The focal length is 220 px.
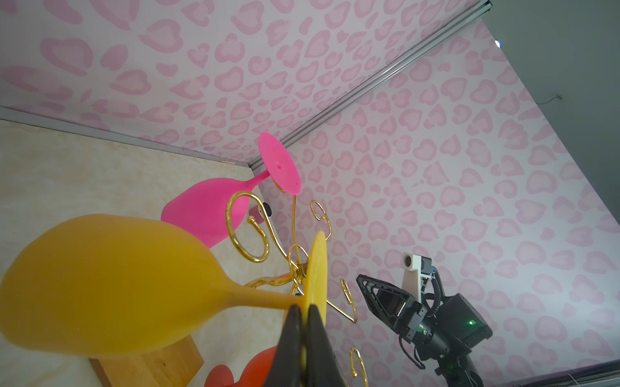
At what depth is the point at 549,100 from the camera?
1885mm

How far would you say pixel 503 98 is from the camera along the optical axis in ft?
2.218

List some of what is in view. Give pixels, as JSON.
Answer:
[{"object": "pink wine glass", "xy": [204, 214]}, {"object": "yellow wine glass", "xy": [111, 284]}]

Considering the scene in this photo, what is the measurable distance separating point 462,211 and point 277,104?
2.256ft

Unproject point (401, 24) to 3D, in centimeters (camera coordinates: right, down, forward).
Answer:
(28.5, -45.1, 61.9)

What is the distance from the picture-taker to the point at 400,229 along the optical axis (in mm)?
783

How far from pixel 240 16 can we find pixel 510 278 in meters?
0.977

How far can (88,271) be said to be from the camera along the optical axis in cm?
8.9

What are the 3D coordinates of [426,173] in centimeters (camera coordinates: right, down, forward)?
(43.5, -6.6, 75.3)

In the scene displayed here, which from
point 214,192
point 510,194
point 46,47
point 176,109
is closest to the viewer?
point 214,192

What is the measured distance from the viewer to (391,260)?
0.792 m

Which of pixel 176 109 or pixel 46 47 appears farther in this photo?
pixel 176 109

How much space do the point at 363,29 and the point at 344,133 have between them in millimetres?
332

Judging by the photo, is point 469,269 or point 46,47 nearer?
point 46,47

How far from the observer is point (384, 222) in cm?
80.1

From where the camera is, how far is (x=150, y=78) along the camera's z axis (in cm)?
41.9

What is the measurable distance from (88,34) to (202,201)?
0.303 meters

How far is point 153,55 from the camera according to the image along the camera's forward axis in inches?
15.21
